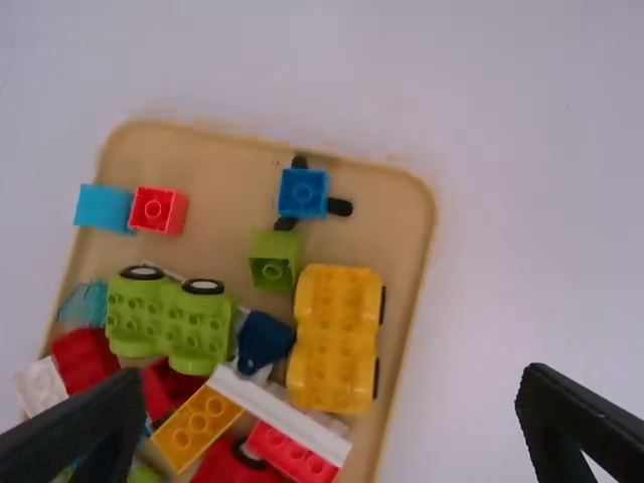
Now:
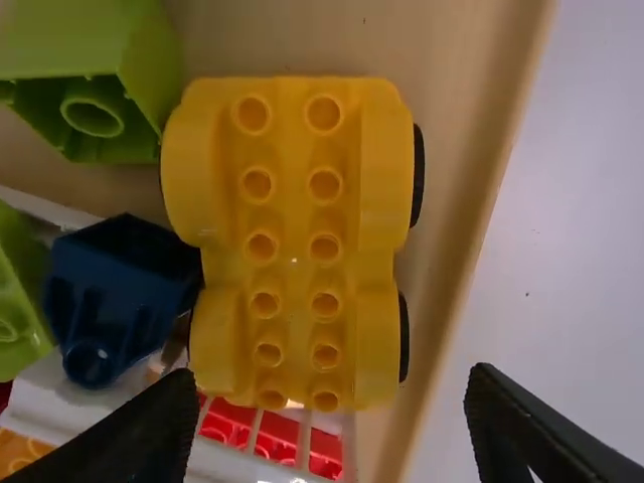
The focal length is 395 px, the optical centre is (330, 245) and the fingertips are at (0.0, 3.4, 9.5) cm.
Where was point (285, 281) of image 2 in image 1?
[331, 341]
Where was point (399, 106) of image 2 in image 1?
[378, 278]
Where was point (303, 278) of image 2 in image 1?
[338, 340]
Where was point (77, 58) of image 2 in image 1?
[278, 253]
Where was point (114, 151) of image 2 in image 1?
[272, 283]
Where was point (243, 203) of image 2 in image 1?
[318, 307]
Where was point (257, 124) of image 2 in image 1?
[328, 281]
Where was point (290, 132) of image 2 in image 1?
[339, 286]
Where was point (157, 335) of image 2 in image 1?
[274, 357]
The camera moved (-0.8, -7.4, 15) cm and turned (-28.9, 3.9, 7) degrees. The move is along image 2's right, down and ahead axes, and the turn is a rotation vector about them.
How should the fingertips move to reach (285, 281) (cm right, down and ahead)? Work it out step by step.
In image 1: (331, 341)
Lens distortion: small
Without the rotation = (331, 341) rotated by (28.9, -3.9, -7) degrees = (303, 139)
Parallax in y = 139 − 281 = -142 px
Pixels from centre = 139 − 245 = -106 px
Depth = (focal length × move down − pixels from centre × move ahead) ÷ parallax = (395 × (-7.4) − (-106) × 15) ÷ (-142) = (-2923 − (-1590)) ÷ (-142) = -1333 ÷ (-142) = 9.4 cm
Right of the camera = (x − centre x) × depth ÷ focal length = (285 − 330) × 9.4 ÷ 395 = -1.1 cm
Down from the camera = (y − centre y) × depth ÷ focal length = (281 − 245) × 9.4 ÷ 395 = 0.9 cm
Offset = (right, down, depth) − fingertips = (-1.1, 0.9, 9.4) − (0.0, 3.4, 9.5) = (-1.1, -2.5, -0.1) cm
Would the fingertips close on that exact spot? no
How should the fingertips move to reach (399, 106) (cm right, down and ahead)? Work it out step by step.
In image 1: (378, 278)
Lens distortion: small
Without the rotation = (378, 278) rotated by (28.9, -3.9, -7) degrees = (344, 64)
Parallax in x = 344 − 399 = -55 px
Pixels from centre = 344 − 330 = 14 px
Depth = (focal length × move right − pixels from centre × move ahead) ÷ parallax = (395 × (-0.8) − 14 × 15) ÷ (-55) = (-316 − 210) ÷ (-55) = -526 ÷ (-55) = 9.6 cm
Right of the camera = (x − centre x) × depth ÷ focal length = (399 − 330) × 9.6 ÷ 395 = 1.7 cm
Down from the camera = (y − centre y) × depth ÷ focal length = (106 − 245) × 9.6 ÷ 395 = -3.4 cm
Offset = (right, down, depth) − fingertips = (1.7, -3.4, 9.6) − (0.0, 3.4, 9.5) = (1.7, -6.8, 0.1) cm
Would the fingertips close on that exact spot? no
